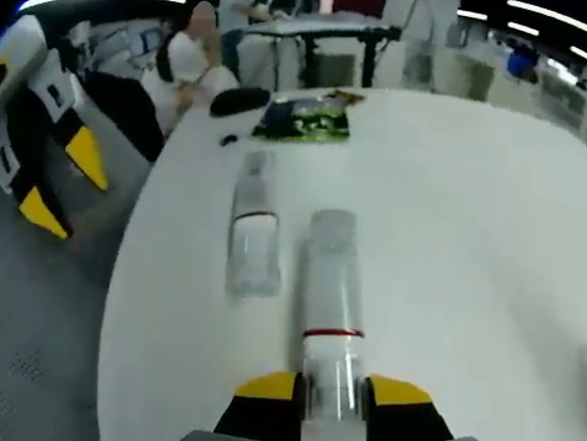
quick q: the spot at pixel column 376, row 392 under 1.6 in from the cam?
No
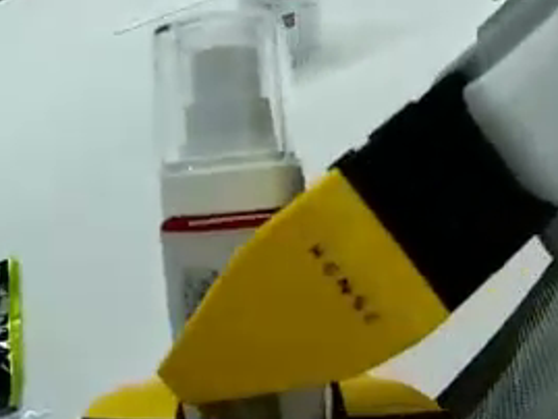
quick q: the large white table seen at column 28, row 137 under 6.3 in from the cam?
No
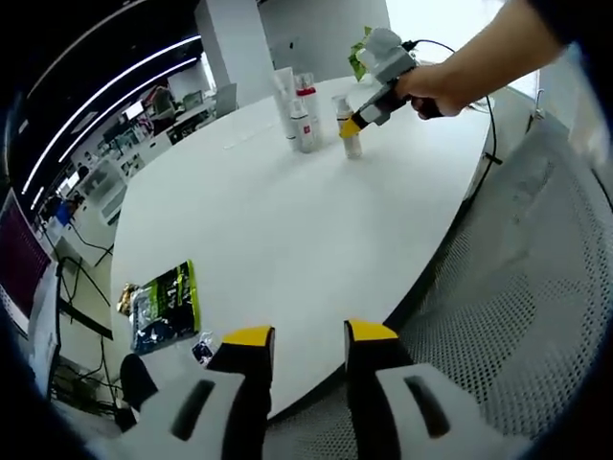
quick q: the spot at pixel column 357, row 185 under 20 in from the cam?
Yes
